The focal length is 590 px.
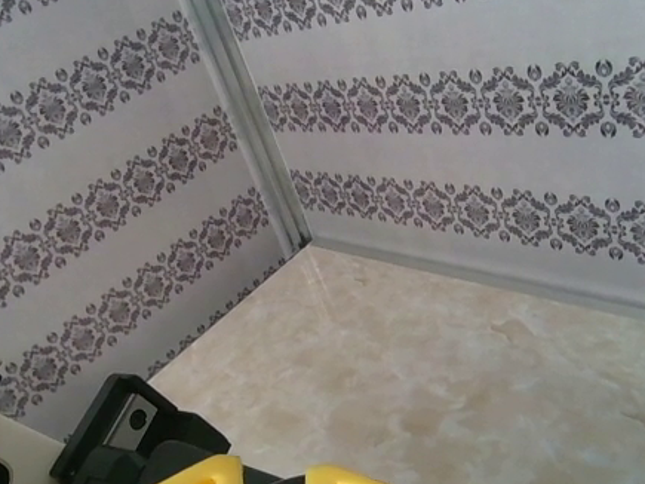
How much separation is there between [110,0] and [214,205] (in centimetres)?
29.9

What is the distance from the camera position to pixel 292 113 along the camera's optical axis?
811 millimetres

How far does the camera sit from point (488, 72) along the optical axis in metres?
0.580

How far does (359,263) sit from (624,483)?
43.3 cm

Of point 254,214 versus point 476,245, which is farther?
point 254,214

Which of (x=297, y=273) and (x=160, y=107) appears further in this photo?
(x=297, y=273)

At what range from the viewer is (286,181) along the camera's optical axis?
2.967 ft

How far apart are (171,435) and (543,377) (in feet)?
1.500

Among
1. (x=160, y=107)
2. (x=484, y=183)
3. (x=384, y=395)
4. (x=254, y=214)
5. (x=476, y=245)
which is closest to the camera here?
(x=384, y=395)

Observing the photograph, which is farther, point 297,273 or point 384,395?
point 297,273

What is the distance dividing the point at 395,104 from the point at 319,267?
0.260 metres

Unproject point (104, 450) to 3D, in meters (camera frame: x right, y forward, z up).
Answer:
(-0.056, 0.142, -0.053)

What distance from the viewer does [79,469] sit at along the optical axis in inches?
5.90

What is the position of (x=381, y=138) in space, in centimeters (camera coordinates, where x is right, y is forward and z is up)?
(7.1, 72.6, 12.5)

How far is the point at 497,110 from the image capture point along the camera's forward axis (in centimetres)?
59.8

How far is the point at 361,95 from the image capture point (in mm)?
709

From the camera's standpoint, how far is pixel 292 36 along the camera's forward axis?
728mm

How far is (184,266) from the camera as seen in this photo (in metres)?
0.831

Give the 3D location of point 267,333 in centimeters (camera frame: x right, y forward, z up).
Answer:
(-7.1, 74.0, -11.7)

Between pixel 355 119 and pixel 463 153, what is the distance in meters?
0.150

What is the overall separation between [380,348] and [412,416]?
0.109 meters

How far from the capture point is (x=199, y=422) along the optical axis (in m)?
0.174

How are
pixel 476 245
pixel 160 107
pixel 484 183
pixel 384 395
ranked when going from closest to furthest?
pixel 384 395 → pixel 484 183 → pixel 476 245 → pixel 160 107
